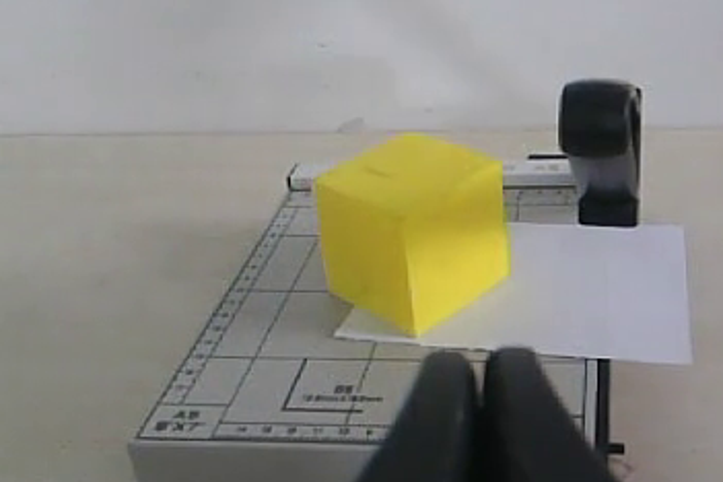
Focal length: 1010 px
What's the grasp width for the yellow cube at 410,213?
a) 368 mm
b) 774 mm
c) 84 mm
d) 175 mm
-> c) 84 mm
